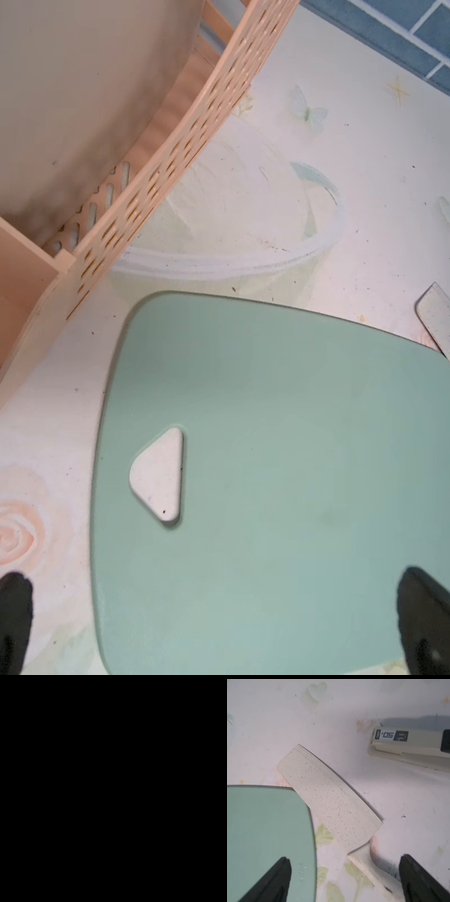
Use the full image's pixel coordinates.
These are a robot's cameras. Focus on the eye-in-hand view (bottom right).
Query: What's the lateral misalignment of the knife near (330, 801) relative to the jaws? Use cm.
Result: Left 2.1 centimeters.
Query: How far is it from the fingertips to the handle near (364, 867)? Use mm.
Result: 139 millimeters.
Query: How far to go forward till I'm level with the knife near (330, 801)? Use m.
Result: 0.125 meters.
